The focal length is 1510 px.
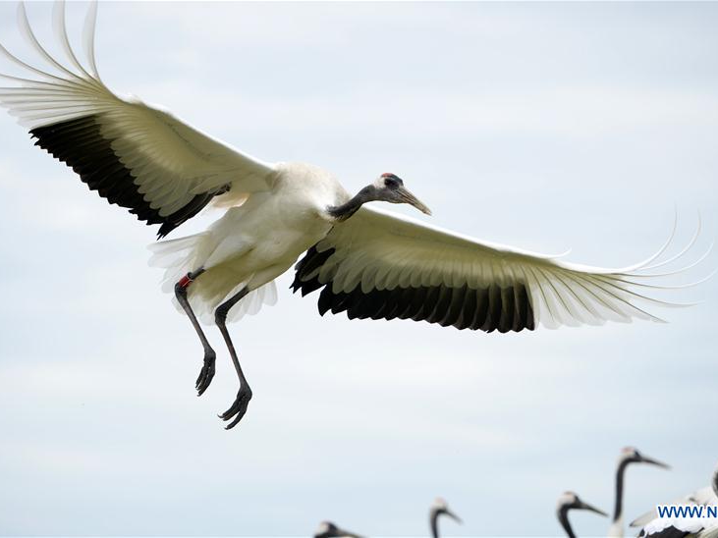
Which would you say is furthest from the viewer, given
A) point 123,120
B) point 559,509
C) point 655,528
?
point 559,509

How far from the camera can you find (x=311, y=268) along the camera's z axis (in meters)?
14.1

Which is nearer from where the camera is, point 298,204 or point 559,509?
point 298,204

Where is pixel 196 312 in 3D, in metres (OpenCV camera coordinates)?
(-1.48, 0.40, 13.87)

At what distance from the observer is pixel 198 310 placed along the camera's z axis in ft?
45.5

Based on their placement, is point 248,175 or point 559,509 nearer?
point 248,175

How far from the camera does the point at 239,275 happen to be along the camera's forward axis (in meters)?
13.2

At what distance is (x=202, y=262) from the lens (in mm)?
13166

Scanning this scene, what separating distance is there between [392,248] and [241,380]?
1830 mm

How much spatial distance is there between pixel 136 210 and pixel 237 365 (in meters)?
1.71

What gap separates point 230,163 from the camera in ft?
41.2

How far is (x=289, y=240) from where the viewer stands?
1266cm

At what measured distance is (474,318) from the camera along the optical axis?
14.3m

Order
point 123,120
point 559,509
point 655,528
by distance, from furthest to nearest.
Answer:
1. point 559,509
2. point 655,528
3. point 123,120

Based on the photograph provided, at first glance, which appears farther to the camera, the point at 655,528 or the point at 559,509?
the point at 559,509

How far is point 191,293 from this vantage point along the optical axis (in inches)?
530

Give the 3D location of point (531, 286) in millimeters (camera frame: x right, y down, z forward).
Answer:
(1595, 159, 13966)

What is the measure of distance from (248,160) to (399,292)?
8.16ft

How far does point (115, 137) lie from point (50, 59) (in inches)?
38.2

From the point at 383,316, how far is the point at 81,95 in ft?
13.1

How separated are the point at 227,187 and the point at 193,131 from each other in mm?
792

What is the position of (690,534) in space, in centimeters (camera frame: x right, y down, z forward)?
(307, 246, 1403)

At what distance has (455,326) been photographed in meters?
14.4
